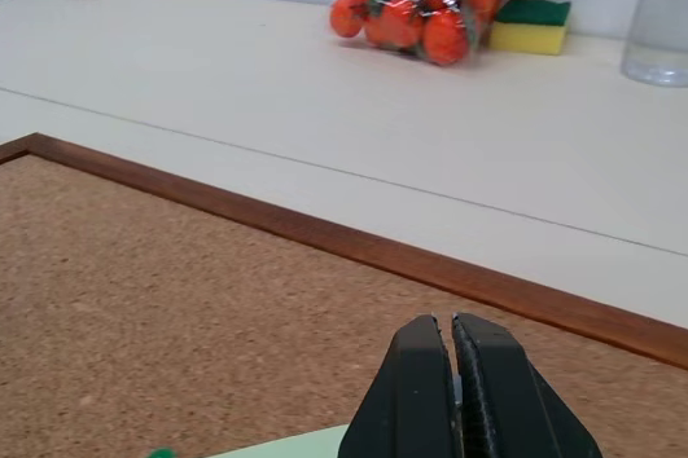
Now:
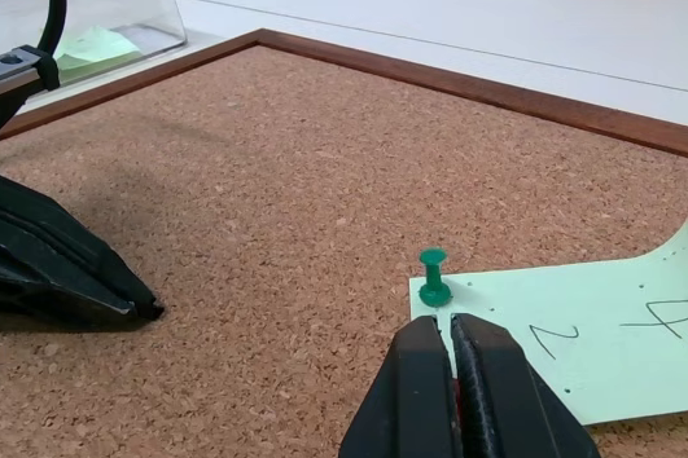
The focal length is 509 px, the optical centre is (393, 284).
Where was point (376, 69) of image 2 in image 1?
[155, 190]
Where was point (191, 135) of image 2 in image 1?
out of view
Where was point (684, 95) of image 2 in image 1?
[451, 206]
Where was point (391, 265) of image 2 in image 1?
[133, 456]
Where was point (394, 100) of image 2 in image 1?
[170, 229]
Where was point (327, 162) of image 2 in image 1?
[82, 318]
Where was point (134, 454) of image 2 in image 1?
out of view
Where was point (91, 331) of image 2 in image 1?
out of view
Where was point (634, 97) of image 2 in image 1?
[407, 211]
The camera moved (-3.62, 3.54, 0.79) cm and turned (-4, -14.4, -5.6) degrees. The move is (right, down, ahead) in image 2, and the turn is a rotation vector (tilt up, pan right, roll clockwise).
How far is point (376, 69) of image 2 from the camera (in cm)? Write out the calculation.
In image 1: (155, 190)
Lens distortion: small
With the camera's turn undone = (155, 190) rotated by (4, 14.4, 5.6) degrees = (306, 146)
Parallax in y = 146 − 69 = 77 px
Pixels from centre = 146 − 284 = -138 px
Depth = (focal length × move down − pixels from centre × move ahead) / parallax = (509 × 3.54 − (-138) × 0.79) / 77 = (1801.86 − (-109.02)) / 77 = 1910.88 / 77 = 24.8 cm
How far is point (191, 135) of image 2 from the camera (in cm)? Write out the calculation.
In image 1: out of view, so can't triangulate
Depth by eye ≈ 21.4 cm
